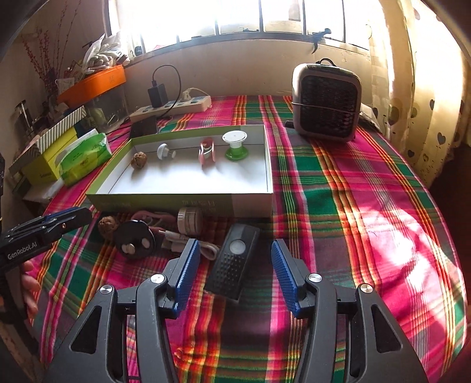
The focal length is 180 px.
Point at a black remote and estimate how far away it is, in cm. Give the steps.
Position in the image: (233, 262)
Endpoints: (217, 255), (248, 265)
Size in pixels = sqrt((248 - 217)^2 + (265 - 255)^2) = 33 px
Real size ≈ 2.5 cm
Distance = focal length * real size / size in pixels = 180 * 2.5 / 33 = 13.6 cm
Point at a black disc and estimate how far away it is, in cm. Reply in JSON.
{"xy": [134, 239], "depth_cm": 15.3}
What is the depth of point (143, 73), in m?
0.481
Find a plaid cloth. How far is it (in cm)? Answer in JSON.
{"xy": [353, 191], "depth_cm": 19.3}
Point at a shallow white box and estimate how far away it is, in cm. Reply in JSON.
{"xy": [164, 197], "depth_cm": 16.9}
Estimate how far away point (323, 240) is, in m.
0.156
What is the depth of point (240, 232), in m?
0.149
